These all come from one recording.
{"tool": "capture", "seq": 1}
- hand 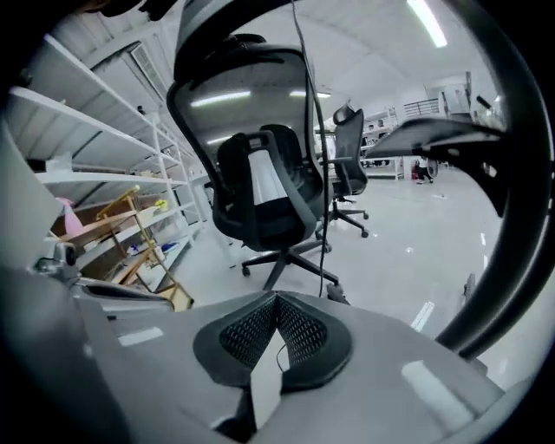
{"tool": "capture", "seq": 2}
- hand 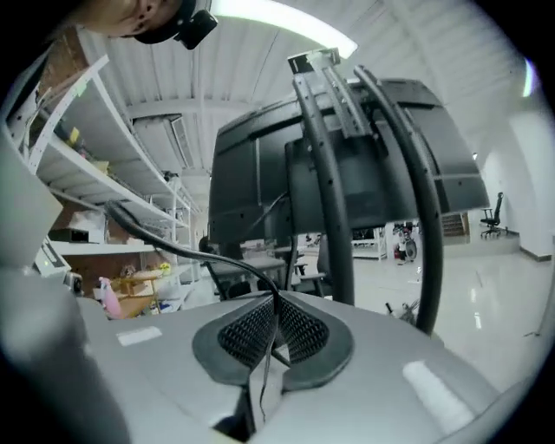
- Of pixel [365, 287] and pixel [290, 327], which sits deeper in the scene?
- Pixel [365, 287].
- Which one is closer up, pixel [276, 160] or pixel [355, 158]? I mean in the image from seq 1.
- Pixel [276, 160].
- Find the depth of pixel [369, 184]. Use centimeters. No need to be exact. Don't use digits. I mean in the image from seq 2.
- Thirty centimetres.
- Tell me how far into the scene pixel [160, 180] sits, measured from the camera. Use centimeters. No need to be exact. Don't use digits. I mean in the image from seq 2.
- One hundred twenty-eight centimetres.
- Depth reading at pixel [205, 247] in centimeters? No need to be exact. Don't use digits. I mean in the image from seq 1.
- One hundred sixty-five centimetres.
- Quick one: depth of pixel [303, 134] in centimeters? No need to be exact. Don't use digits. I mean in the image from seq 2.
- Forty centimetres.
